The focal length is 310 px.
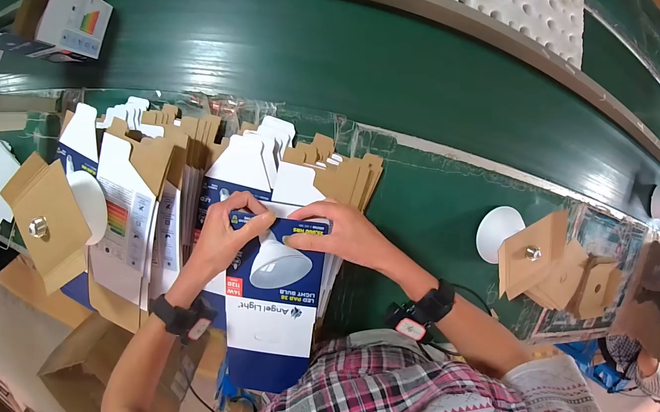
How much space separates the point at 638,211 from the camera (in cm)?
56.8

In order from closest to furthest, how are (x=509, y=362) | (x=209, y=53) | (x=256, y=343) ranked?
(x=509, y=362), (x=256, y=343), (x=209, y=53)

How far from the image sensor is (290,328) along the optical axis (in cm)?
38.5

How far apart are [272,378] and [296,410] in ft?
0.694

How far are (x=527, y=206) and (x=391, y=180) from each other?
303 millimetres

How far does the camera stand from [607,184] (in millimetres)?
548

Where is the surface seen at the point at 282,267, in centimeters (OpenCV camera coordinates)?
(-5.9, 7.6, 36.9)

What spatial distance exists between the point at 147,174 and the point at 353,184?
31.1 cm

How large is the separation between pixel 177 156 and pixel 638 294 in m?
1.368

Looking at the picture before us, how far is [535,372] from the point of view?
23.9 centimetres

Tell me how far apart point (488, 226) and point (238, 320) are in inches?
17.92

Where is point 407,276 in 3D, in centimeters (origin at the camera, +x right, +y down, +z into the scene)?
(9.1, 8.3, 34.5)

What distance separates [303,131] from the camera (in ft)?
1.584

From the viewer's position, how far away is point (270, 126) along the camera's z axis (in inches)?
18.38

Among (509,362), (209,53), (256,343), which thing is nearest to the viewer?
(509,362)

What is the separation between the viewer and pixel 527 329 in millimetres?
597

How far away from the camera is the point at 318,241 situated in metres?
0.352

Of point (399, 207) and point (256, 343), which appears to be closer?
point (256, 343)

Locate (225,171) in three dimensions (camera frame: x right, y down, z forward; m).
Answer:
(-0.165, -0.055, 0.459)

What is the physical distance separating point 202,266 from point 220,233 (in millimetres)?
47

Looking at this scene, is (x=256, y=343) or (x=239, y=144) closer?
(x=256, y=343)

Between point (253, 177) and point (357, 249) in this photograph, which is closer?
point (357, 249)

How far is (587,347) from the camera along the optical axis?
97.5cm
